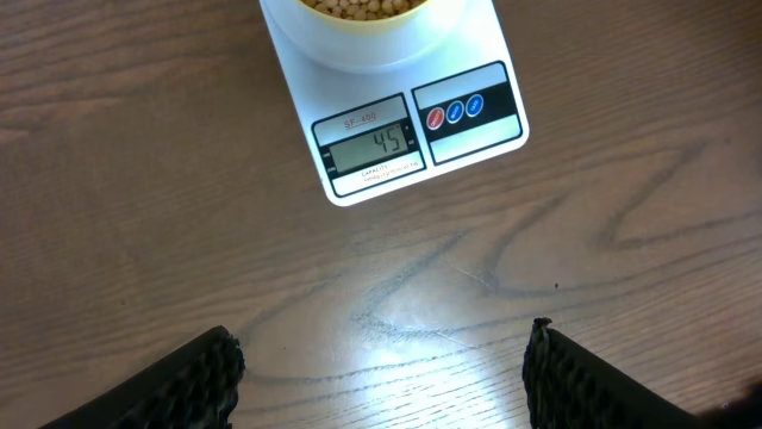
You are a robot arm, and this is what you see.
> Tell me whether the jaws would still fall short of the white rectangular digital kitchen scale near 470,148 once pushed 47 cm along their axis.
No.
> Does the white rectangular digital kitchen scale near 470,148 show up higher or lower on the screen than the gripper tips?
Higher.
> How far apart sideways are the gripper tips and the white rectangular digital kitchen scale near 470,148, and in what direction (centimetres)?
Right: 6.1 cm.
